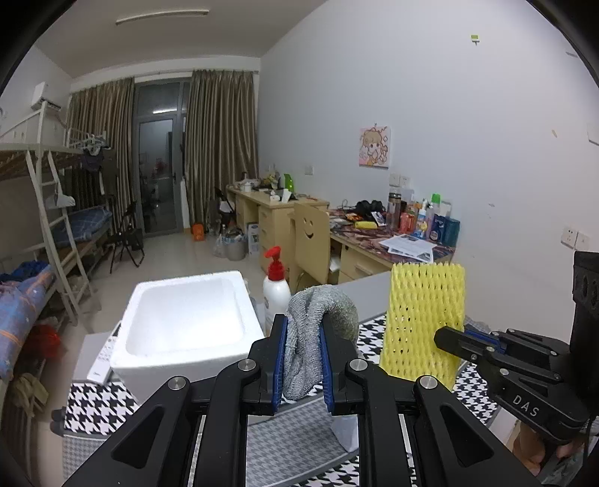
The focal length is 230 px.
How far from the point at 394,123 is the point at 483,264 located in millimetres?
1042

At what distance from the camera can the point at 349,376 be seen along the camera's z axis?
74mm

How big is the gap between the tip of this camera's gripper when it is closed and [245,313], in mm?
146

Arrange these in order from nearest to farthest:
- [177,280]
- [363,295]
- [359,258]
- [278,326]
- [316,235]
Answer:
[278,326] < [177,280] < [363,295] < [359,258] < [316,235]

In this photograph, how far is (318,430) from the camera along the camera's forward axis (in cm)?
26.1

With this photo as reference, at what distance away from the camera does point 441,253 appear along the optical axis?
94.8 cm

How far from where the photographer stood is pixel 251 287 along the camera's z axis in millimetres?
2064

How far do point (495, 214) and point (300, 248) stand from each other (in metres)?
1.160

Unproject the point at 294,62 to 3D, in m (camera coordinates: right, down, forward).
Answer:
(-0.085, -2.431, 2.049)

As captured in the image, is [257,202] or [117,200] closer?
[257,202]

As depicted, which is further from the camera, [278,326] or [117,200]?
[117,200]

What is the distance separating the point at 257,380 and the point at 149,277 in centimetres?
257.6

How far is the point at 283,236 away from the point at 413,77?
5.249ft

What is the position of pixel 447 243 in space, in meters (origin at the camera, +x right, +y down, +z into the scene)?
(0.799, -0.094, 1.070)

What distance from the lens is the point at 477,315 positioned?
0.981 meters

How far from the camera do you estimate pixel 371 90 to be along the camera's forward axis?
131.1 cm

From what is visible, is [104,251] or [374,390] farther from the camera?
[104,251]

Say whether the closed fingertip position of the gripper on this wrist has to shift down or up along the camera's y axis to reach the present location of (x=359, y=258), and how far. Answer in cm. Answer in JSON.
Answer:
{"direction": "up", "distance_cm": 4.7}

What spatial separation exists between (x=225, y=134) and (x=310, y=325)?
3829 millimetres

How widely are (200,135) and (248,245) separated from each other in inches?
79.23

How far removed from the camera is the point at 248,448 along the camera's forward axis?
0.227 m

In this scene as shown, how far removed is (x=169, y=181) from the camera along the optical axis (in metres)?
3.117

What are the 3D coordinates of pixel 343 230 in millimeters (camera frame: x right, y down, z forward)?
(218, -159, 1176)

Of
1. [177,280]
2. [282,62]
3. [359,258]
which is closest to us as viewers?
[177,280]

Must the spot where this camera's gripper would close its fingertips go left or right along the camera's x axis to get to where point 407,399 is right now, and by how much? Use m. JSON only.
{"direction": "right", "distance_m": 0.037}

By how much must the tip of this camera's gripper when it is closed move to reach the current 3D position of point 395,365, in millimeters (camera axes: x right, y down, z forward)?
(74, 46, 25)

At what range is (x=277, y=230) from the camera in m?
1.879
